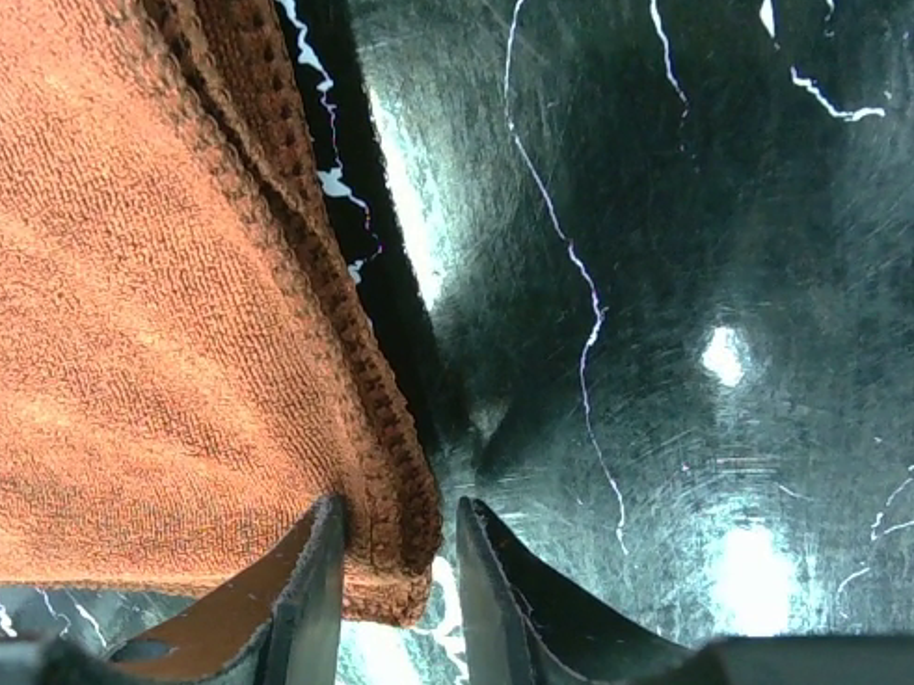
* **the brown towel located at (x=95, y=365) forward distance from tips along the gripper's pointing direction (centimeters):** 2.7
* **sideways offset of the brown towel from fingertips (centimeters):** left 6.4
